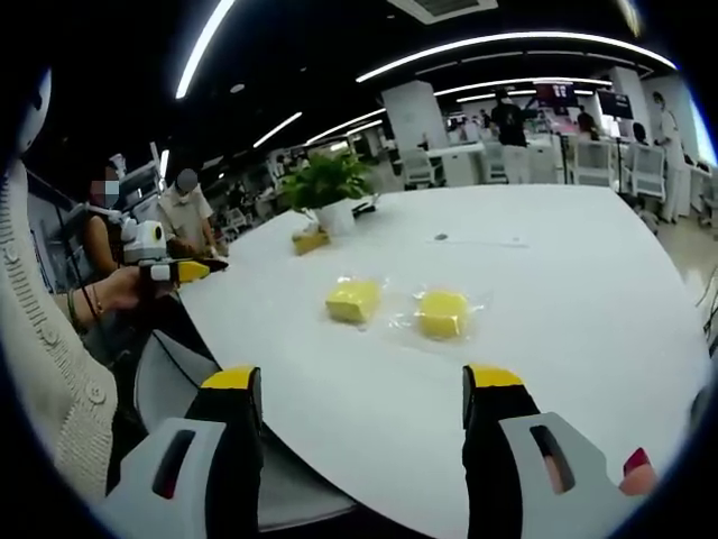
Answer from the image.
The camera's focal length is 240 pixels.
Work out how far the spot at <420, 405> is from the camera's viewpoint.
25.1 cm

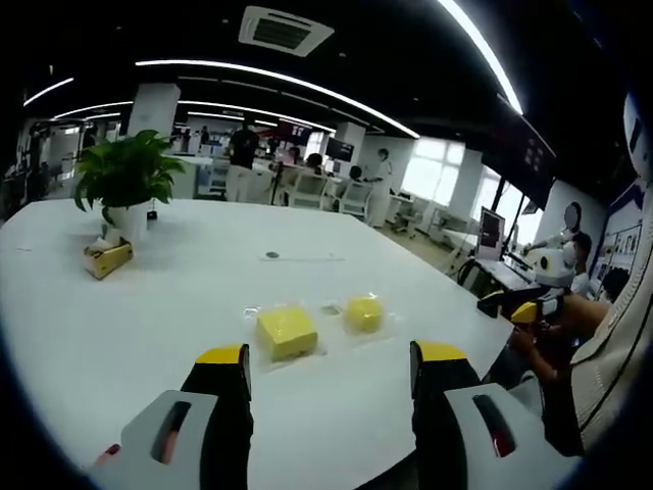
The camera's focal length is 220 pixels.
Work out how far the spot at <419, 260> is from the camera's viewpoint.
95.0 cm

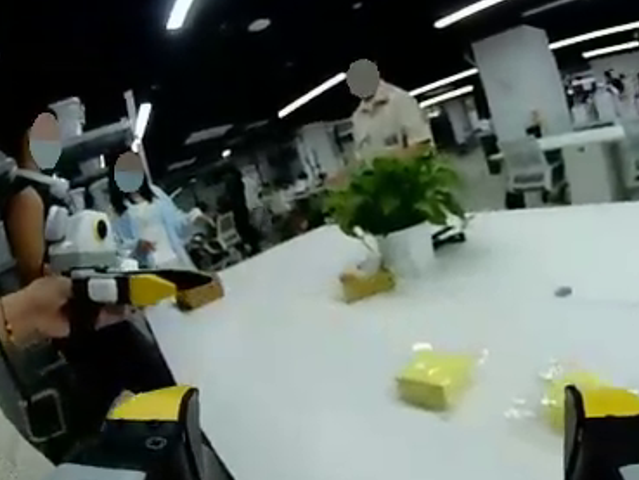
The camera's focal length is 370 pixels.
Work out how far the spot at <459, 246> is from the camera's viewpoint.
103.5 cm

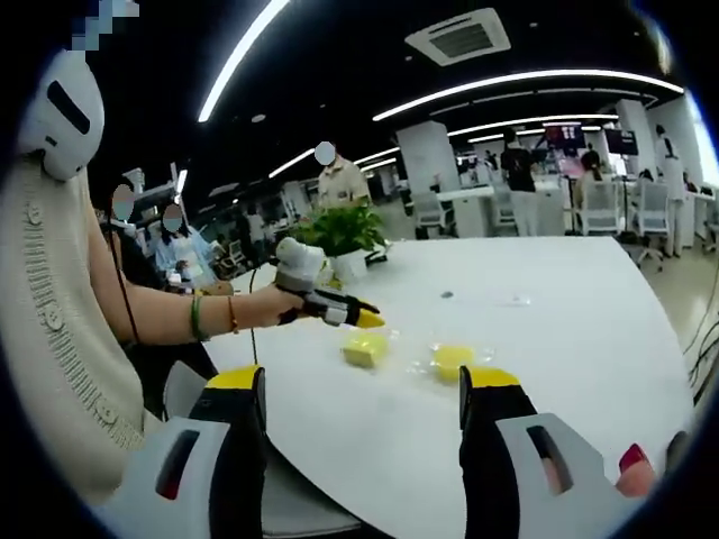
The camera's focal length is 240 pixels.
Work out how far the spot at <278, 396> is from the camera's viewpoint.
44.4 cm

